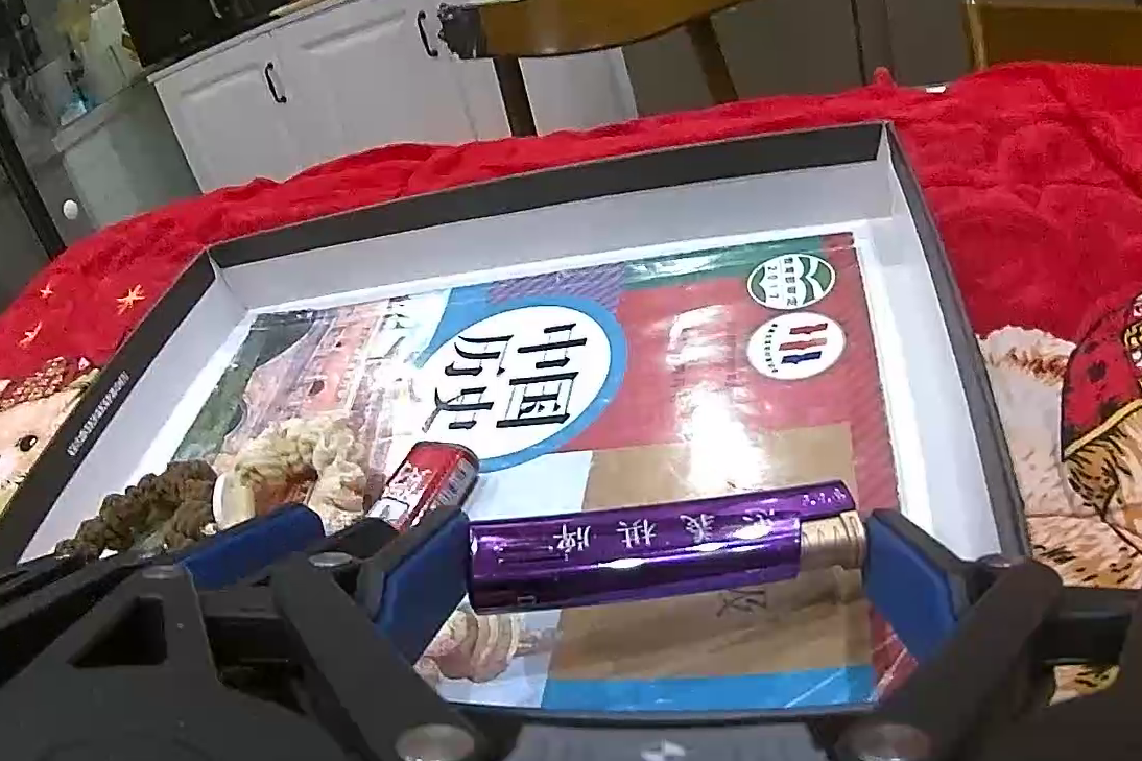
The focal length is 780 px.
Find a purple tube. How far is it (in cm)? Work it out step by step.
Location: (729, 539)
Edge pixels: (657, 504), (667, 597)
Apparent size = √((667 − 657)² + (597 − 504)²) = 94 px
True size ≈ 1.7 cm
Depth = focal length × true size ÷ apparent size = 780 × 1.7 ÷ 94 = 14.1 cm
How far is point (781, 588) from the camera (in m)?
0.171
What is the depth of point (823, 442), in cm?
20.5
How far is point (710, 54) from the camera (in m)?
1.006
